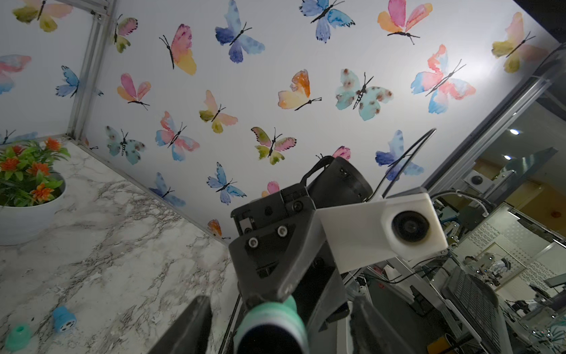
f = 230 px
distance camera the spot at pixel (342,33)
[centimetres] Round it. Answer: Its depth is about 59 cm.
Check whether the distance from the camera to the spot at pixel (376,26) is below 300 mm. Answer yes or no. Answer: No.
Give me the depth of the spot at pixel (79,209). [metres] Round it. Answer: Somewhere near 0.56 m.
